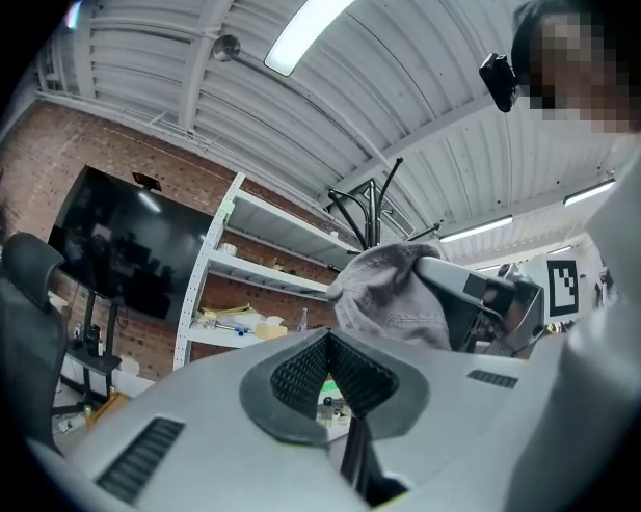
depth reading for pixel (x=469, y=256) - 3.3 meters
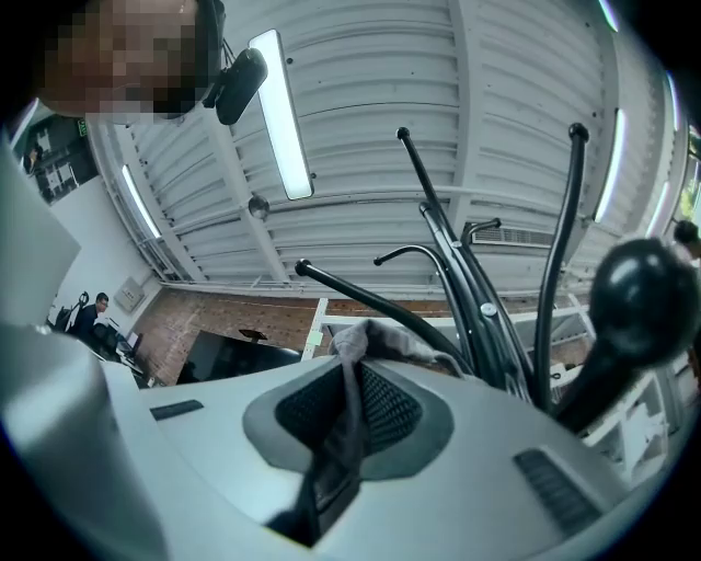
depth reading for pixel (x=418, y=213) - 1.5 meters
